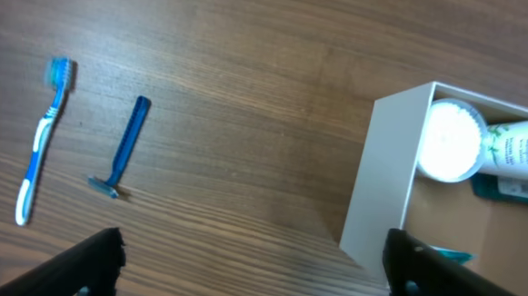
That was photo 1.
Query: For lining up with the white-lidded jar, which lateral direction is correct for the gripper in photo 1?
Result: right
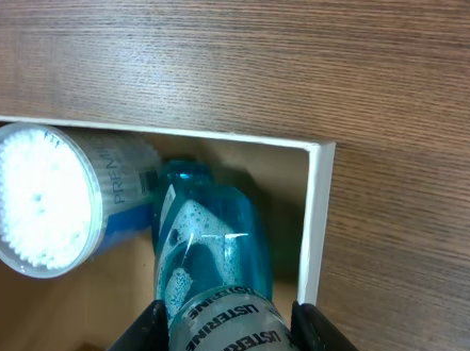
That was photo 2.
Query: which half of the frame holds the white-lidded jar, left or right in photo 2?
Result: left
